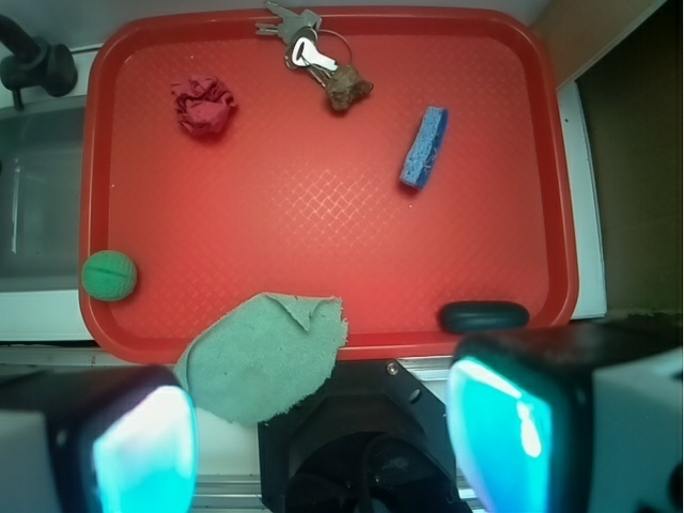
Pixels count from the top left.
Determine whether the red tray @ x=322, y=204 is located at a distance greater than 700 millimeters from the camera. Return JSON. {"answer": false}
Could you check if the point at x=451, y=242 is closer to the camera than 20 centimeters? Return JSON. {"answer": false}
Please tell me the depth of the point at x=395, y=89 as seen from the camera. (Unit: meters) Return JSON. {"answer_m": 0.327}
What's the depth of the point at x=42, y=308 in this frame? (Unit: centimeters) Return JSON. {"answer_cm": 31.1}
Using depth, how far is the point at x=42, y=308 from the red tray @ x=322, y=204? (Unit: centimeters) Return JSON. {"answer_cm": 27.8}
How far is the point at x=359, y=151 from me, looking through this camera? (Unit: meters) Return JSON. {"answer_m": 0.322}
